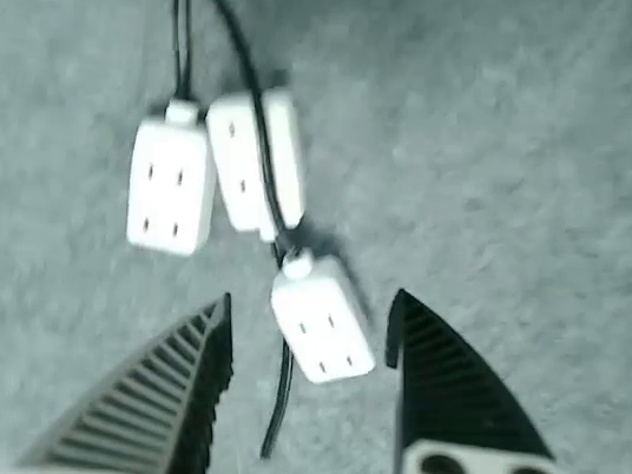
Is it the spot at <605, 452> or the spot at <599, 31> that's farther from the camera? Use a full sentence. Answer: Of the spot at <605, 452> and the spot at <599, 31>, the one with the larger depth is the spot at <605, 452>.
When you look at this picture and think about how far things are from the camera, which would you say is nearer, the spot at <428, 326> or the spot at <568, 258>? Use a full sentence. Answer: When the spot at <428, 326> and the spot at <568, 258> are compared by distance to the camera, the closer is the spot at <428, 326>.
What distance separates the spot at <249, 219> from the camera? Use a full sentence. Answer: The spot at <249, 219> is at a depth of 20.3 centimetres.
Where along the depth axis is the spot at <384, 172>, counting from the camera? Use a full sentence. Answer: The estimated depth of the spot at <384, 172> from the camera is 20.8 centimetres.
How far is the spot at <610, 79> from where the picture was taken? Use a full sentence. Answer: The distance between the lens and the spot at <610, 79> is 18.5 centimetres.
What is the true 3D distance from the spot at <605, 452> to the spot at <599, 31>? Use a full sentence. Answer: The vector from the spot at <605, 452> to the spot at <599, 31> has a length of 17.6 centimetres.
